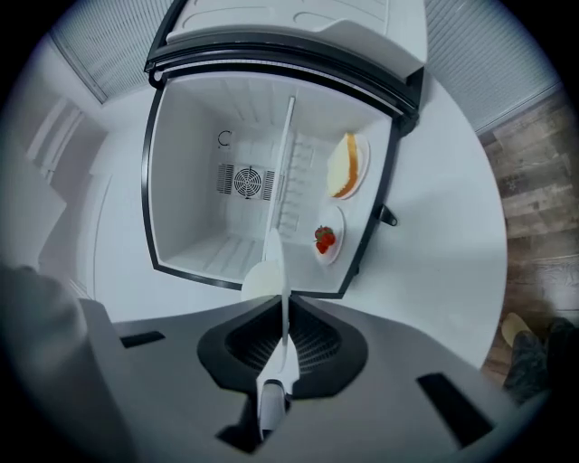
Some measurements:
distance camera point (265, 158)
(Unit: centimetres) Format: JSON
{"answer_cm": 37.1}

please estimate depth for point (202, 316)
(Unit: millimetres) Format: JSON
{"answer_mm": 62}

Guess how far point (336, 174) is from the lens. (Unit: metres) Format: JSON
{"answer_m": 0.294}

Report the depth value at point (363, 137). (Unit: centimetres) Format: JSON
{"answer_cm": 23.3}

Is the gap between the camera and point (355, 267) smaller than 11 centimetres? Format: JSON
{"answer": false}

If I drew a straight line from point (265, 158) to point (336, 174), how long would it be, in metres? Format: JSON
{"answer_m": 0.209}

